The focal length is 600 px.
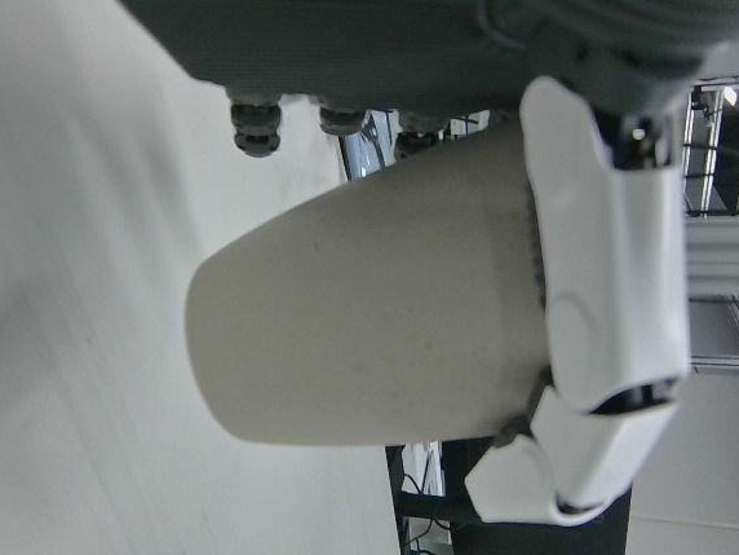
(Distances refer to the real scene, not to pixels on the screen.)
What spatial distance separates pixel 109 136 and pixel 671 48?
0.840 ft

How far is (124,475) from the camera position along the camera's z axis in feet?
0.932

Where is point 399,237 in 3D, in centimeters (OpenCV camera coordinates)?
(0.6, -0.8, 11.3)

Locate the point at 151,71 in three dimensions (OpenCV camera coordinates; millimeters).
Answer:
(-110, -104, 296)

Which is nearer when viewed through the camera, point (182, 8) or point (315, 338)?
point (182, 8)

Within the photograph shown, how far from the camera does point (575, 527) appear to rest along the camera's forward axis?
104.8 cm

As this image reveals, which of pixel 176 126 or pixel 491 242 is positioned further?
pixel 176 126

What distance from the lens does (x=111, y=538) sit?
0.906 ft

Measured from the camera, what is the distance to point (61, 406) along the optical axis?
24.4cm

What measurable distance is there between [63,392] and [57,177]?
8.8 cm

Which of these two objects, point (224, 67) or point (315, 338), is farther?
point (315, 338)

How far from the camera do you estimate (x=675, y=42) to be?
0.064 meters

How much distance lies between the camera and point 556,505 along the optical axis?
0.096m

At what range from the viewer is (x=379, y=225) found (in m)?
0.115

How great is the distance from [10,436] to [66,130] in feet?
0.404

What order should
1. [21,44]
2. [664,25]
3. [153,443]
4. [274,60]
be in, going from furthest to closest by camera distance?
[153,443], [21,44], [274,60], [664,25]

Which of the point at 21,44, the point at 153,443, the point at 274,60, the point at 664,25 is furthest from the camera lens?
the point at 153,443

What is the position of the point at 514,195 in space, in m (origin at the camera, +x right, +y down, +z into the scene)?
(0.025, -0.014, 0.105)

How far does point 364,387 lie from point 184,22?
2.86 inches

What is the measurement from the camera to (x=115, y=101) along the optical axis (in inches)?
10.71

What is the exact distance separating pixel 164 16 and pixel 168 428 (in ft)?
0.900

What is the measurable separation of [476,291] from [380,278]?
0.72 inches

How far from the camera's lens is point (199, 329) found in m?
0.139
